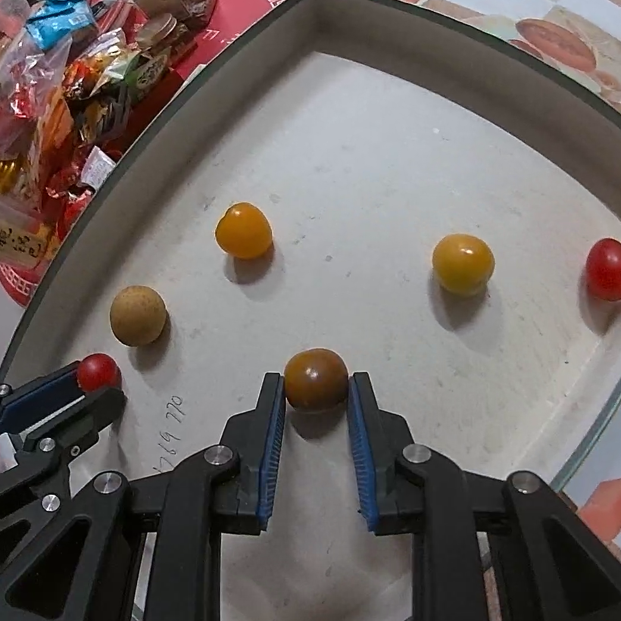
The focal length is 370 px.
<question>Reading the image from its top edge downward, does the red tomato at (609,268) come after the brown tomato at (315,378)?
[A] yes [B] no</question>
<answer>B</answer>
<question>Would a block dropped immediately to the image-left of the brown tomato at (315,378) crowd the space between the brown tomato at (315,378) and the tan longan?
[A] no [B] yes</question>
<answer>B</answer>
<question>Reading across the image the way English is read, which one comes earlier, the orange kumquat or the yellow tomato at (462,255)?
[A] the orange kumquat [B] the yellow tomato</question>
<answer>A</answer>
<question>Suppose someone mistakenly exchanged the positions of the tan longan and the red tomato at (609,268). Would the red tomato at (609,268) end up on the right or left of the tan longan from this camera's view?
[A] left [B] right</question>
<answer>A</answer>
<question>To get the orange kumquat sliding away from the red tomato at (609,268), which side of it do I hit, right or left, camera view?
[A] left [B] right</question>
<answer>B</answer>
